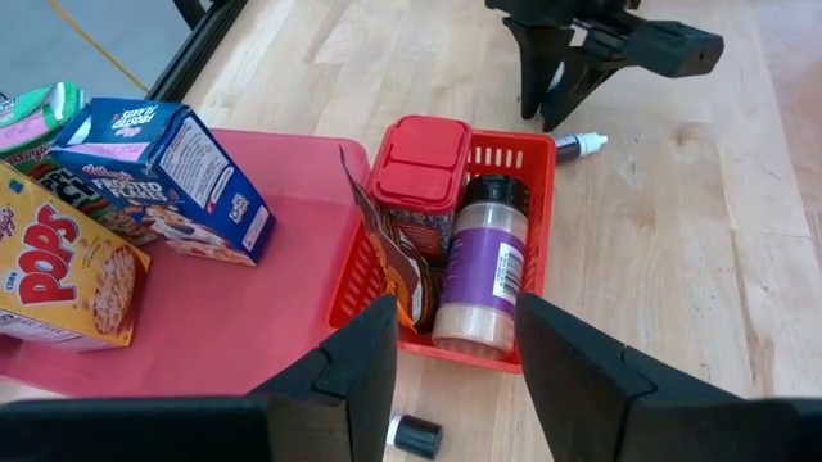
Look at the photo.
[request] Suppose a robot must pull the red tray at <233, 318>, not push it, so it lines up with the image centre. Which side of the red tray at <233, 318> should the gripper hold, left or right? Format: JSON
[reply] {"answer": "right"}
[request] Trimming the picture strip by strip from its bottom, does the purple-labelled jar at <486, 256> survive longer than the red-lidded jar at <418, 175>? Format: JSON
[reply] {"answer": "no"}
